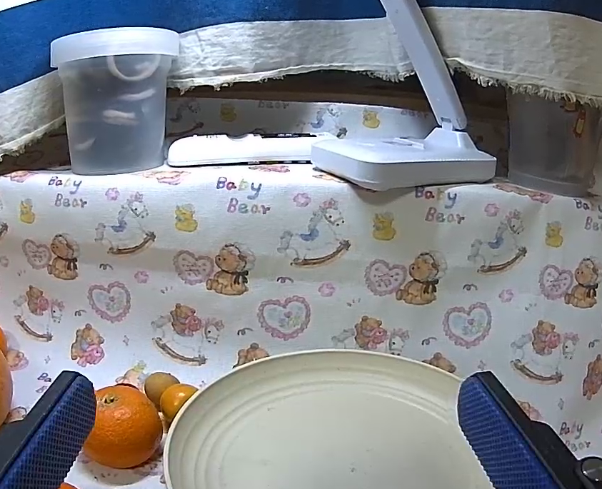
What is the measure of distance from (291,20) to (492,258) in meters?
0.235

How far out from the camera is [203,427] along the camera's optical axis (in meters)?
0.230

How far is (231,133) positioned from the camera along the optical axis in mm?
387

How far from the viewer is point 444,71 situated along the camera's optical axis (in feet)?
0.957

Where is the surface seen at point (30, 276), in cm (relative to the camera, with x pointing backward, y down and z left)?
(-30.5, 2.6, 21.8)

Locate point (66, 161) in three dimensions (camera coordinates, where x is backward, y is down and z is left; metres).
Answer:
(-0.345, -0.074, 0.207)

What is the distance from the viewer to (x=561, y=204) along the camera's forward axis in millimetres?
283

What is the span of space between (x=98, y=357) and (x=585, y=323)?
0.368m

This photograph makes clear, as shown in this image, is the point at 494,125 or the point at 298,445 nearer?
the point at 298,445

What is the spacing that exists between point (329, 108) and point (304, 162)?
0.070 m

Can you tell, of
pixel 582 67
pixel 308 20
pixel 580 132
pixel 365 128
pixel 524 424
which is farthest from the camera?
pixel 365 128

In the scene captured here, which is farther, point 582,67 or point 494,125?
point 494,125

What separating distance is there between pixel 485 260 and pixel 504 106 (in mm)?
141

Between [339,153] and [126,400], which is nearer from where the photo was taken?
[126,400]

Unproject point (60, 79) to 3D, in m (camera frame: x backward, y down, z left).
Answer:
(-0.305, -0.138, 0.197)

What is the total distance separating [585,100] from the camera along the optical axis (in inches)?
8.72

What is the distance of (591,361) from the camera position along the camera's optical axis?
0.266 meters

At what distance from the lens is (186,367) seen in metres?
0.302

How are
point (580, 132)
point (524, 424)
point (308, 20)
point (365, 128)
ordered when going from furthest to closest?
point (365, 128) → point (308, 20) → point (580, 132) → point (524, 424)

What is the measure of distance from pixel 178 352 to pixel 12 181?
18.9 cm

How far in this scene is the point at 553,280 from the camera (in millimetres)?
282

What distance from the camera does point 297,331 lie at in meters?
0.304

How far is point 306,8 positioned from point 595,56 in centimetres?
22.6
